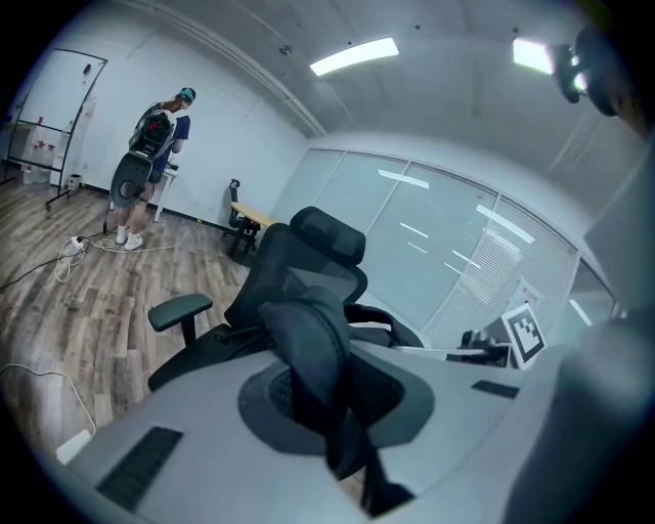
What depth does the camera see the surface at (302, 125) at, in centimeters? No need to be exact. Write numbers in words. two hundred fifty-seven centimetres
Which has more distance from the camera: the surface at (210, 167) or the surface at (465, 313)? the surface at (210, 167)
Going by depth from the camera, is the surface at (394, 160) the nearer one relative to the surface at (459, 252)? nope
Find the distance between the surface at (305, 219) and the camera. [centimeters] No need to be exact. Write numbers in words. sixty-seven centimetres
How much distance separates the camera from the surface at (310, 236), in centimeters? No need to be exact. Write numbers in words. sixty-seven centimetres
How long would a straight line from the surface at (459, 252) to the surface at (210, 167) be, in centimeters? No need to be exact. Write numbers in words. three hundred sixty-nine centimetres
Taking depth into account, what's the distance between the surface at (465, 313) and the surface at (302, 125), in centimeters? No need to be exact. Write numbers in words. four hundred three centimetres
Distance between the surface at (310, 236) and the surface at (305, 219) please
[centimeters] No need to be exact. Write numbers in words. eight centimetres
